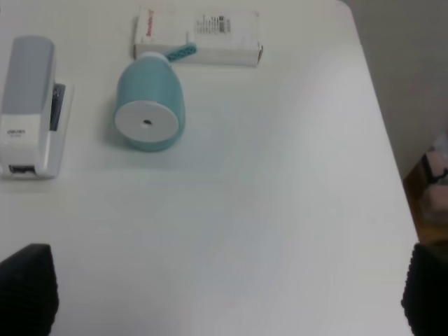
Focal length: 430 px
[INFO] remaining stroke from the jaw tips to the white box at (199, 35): 44.3 centimeters
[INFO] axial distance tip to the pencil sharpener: 27.5 centimeters
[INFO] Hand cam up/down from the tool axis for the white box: Up
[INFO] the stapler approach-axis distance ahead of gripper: 28.8 centimeters
